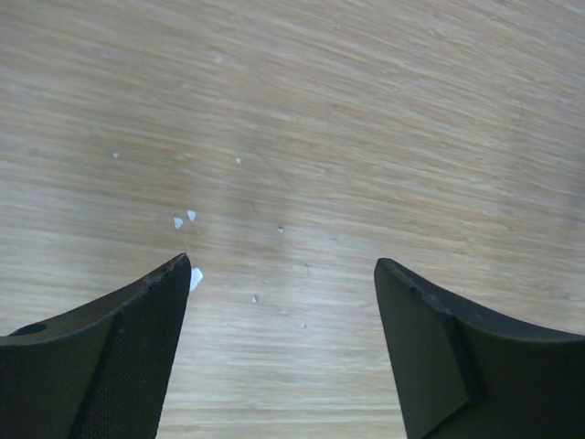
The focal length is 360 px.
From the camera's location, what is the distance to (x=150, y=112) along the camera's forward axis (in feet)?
0.792

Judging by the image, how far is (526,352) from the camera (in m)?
0.057

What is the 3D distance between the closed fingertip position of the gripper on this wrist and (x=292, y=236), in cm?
12.5

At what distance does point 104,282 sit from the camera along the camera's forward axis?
23.7 cm

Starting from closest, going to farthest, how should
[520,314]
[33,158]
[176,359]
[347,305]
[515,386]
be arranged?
[515,386], [33,158], [176,359], [347,305], [520,314]

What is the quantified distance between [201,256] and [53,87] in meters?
0.143

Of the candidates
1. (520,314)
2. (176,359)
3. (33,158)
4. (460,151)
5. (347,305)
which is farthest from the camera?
(520,314)

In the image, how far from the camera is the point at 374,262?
11.66 inches

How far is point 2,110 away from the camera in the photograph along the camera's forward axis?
217mm

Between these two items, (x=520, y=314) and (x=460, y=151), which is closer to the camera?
(x=460, y=151)

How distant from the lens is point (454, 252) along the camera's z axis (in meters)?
0.320

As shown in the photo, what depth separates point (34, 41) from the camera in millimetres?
220

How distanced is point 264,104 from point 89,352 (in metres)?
0.223

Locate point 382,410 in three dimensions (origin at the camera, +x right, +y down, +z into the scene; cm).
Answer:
(7.6, 16.1, 30.4)

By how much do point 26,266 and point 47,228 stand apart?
1.06 inches

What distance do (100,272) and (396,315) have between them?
19.9 centimetres

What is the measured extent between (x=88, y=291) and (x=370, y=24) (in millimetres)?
289

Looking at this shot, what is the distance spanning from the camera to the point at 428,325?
0.097 m

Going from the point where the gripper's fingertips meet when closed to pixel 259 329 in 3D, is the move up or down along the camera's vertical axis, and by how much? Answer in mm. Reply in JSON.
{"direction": "down", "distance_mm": 63}

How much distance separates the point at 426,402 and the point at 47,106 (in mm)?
260

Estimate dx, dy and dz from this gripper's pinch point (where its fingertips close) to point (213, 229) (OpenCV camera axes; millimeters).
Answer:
(-54, -13, 108)

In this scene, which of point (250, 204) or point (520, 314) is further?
point (520, 314)

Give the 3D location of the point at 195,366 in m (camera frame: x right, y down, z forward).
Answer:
(-0.071, 0.104, 0.257)

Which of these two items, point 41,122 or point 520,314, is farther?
point 520,314

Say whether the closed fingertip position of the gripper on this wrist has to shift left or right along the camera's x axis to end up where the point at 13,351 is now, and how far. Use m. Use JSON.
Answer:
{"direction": "left", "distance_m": 0.039}

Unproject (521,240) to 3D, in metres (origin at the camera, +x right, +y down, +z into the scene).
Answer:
(0.220, 0.019, 0.342)

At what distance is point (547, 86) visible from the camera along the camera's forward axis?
343 millimetres
